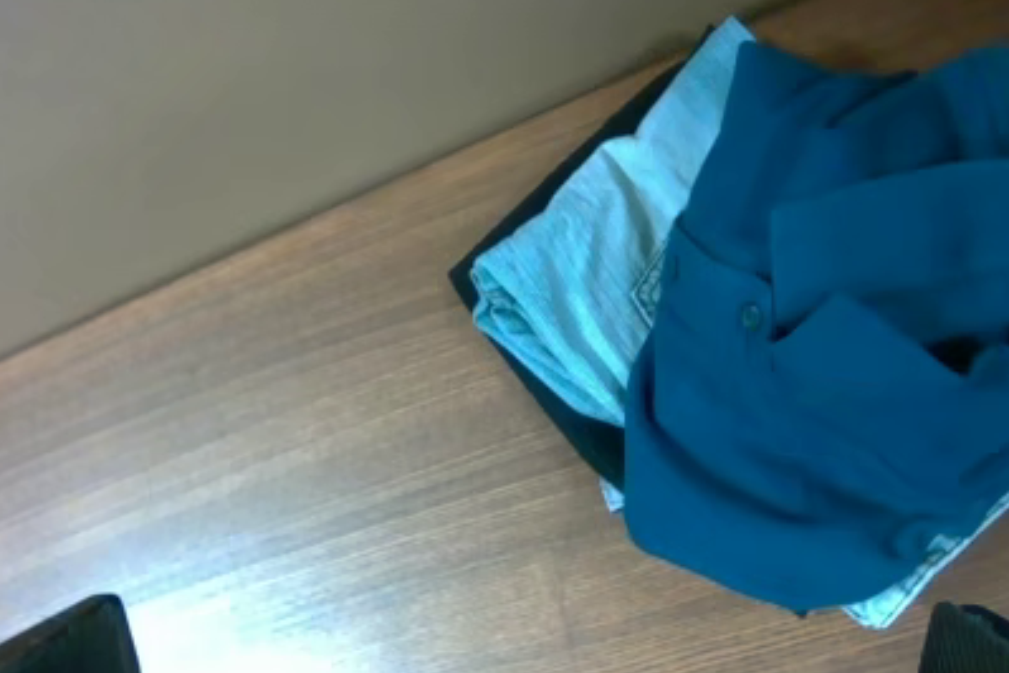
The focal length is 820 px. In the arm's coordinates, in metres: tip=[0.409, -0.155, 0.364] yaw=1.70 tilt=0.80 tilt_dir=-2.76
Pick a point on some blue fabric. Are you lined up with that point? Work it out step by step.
Blue fabric: pixel (934, 289)
Going straight down, the gripper lands at: (725, 632)
Offset right in the picture ≈ 0.097 m
Offset up in the picture ≈ 0.129 m
Picture right, in the arm's axes = (cos(yaw), sin(yaw)) = (cos(1.70), sin(1.70)) = (-0.129, 0.992)
Picture up, in the arm's axes = (-sin(yaw), cos(yaw)) = (-0.992, -0.129)
Move = offset right · picture right + offset up · picture up = 0.097 · (-0.129, 0.992) + 0.129 · (-0.992, -0.129) = (-0.140, 0.080) m
Goal = tip + move = (0.409, -0.155) + (-0.140, 0.080) = (0.269, -0.075) m
Distance to move = √((-0.140)² + 0.080²) = 0.161 m
Lined up (within 0.02 m)? 0.161 ≥ 0.02, so no
